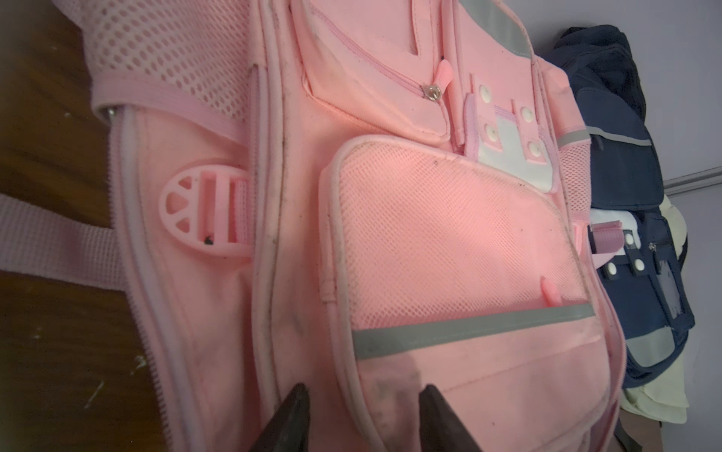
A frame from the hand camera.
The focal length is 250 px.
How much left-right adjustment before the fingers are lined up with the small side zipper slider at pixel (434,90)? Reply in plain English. The arm's lateral step to align the jaws with the small side zipper slider at pixel (434,90) is 4.6 centimetres to the right.
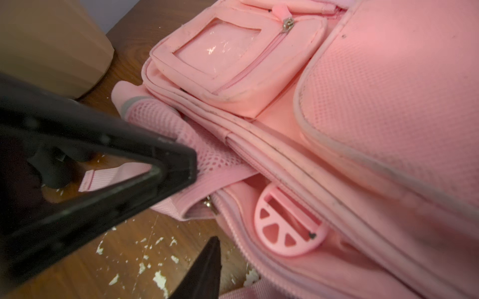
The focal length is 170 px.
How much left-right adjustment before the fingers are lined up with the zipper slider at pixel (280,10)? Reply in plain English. The arm's lateral step to align the jaws with the zipper slider at pixel (280,10) is 4.1 centimetres to the right.
